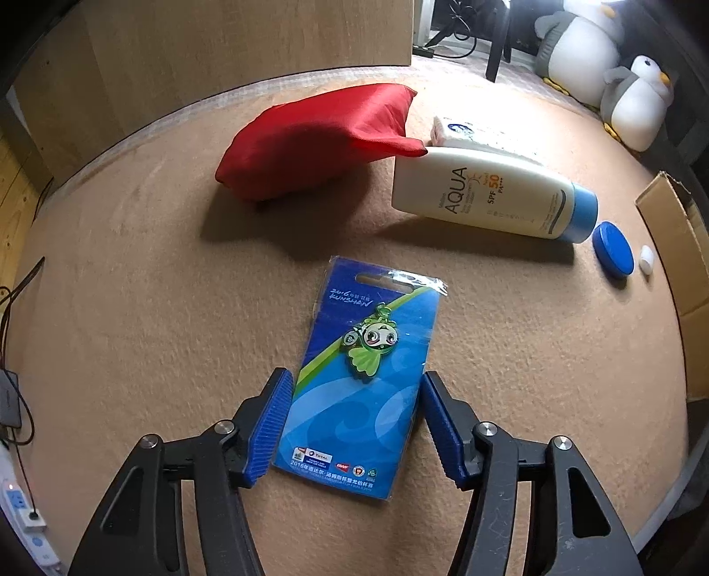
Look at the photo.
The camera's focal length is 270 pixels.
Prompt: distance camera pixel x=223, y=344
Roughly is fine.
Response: Around 15 cm

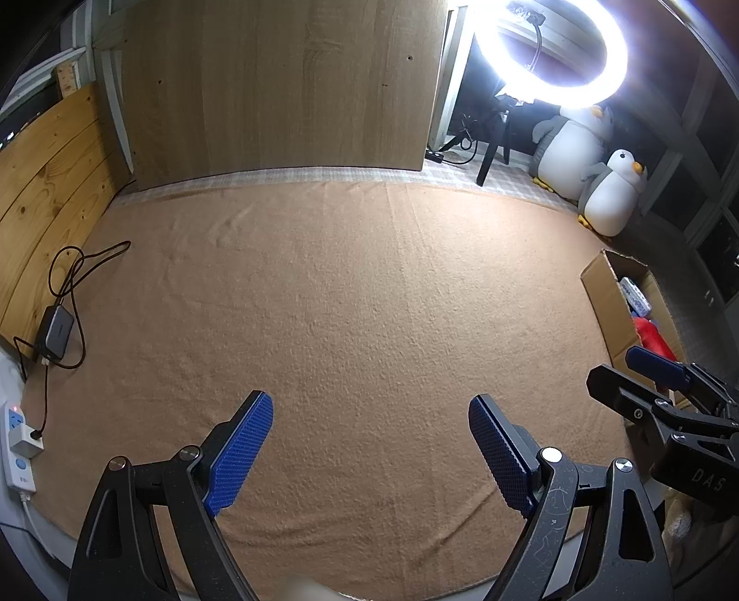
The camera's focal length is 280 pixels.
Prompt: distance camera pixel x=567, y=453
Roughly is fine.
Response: Around 23 cm

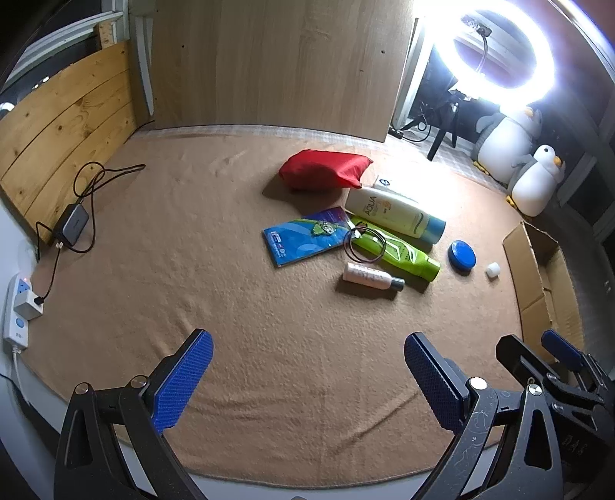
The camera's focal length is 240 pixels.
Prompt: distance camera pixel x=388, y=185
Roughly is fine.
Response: Around 34 cm

